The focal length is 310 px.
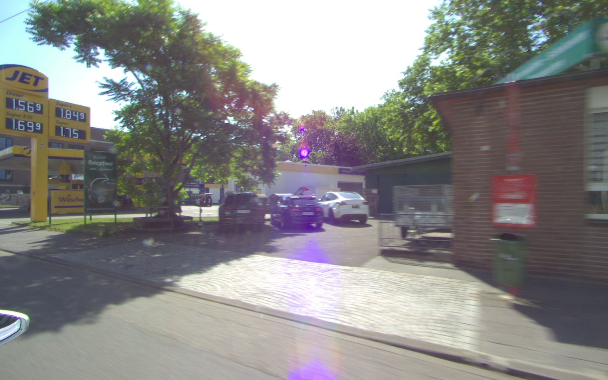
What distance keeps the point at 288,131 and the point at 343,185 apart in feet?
73.7

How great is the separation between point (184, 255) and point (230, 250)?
1.22 m

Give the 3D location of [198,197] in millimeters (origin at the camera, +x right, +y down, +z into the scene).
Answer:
(-18359, 257, 53820)

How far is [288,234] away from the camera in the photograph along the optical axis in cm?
1204

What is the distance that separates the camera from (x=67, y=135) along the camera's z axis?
1787cm

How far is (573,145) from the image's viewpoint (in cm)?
544

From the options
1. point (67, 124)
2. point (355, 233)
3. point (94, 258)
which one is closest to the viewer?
point (94, 258)

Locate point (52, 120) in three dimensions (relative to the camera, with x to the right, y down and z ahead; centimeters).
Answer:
(-1407, -405, 1732)

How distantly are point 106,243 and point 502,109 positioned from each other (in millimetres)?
11291

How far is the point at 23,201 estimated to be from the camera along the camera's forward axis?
45335 millimetres

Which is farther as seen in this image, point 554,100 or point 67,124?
point 67,124

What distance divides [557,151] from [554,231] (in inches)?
54.4

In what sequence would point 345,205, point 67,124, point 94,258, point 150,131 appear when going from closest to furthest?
point 94,258 → point 345,205 → point 150,131 → point 67,124

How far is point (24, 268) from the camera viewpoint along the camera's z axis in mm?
6603

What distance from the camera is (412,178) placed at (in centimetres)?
2038

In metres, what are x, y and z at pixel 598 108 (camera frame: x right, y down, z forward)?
(5.14, -1.47, 5.44)

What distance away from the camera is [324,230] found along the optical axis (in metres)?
13.1

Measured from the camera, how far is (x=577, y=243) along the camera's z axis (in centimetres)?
540

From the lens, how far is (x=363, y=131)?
49946 mm

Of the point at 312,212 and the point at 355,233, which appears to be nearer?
the point at 355,233

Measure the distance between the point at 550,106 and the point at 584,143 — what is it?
83cm

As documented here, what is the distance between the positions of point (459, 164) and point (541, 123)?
1507 millimetres

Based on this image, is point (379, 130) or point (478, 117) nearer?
point (478, 117)
